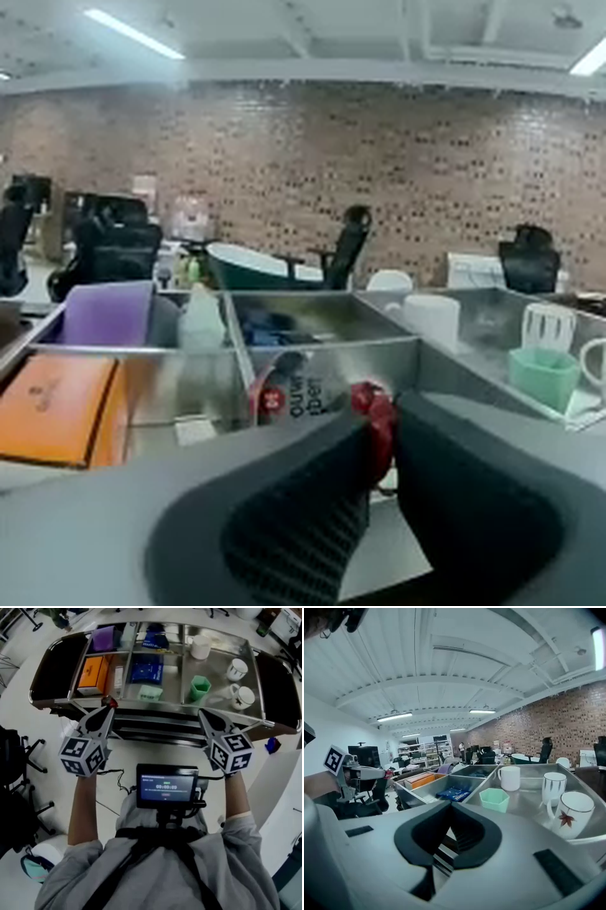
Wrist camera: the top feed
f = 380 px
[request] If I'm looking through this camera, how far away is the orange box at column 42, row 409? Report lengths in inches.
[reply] 9.8 in
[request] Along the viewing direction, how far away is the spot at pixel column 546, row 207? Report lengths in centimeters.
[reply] 300.7 cm
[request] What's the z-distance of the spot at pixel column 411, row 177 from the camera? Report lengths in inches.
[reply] 130.6 in
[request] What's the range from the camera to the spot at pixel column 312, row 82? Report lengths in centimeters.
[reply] 338.6 cm
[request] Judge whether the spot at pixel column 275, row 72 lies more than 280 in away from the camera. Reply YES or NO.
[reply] NO
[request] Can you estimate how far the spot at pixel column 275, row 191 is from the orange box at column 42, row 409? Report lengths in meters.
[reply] 3.684 m
